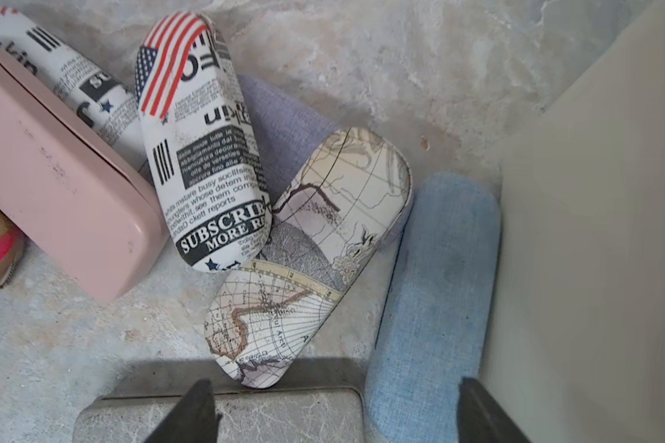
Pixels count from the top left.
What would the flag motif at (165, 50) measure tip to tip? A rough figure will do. 65 mm end to end.
